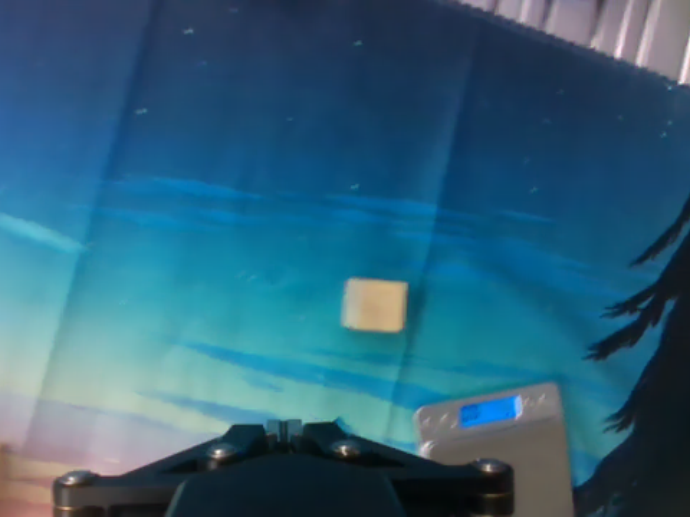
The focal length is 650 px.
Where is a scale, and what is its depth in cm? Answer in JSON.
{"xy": [503, 425], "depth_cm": 45.5}
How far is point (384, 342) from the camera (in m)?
0.443
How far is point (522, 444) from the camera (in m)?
0.457
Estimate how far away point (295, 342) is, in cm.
43.0
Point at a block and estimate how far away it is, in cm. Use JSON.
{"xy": [375, 296], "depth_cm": 44.0}
